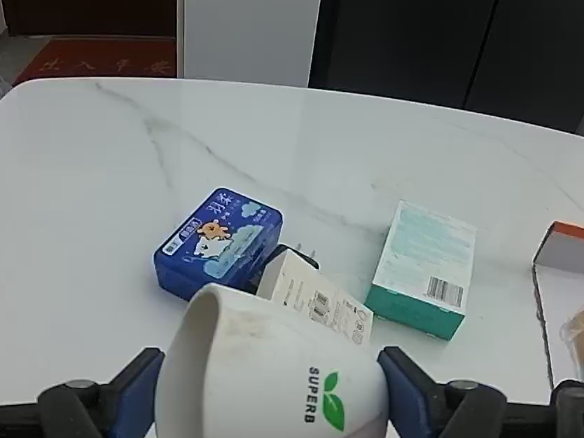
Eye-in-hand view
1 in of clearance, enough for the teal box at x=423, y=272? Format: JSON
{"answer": false}
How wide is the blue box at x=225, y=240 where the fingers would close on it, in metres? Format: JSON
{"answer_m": 0.063}
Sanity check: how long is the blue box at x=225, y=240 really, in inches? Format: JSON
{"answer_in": 3.7}
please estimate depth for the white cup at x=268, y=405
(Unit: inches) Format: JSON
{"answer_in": 4.4}
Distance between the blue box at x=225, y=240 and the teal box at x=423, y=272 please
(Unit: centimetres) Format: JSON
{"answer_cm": 14.2}
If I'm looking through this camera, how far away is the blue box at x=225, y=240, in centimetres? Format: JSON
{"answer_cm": 36.2}
